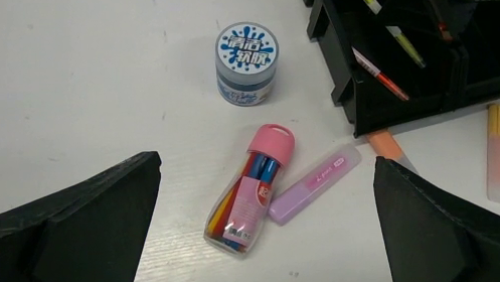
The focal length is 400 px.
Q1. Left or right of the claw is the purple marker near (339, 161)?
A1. Right

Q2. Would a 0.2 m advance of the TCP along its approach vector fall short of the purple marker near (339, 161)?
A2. No

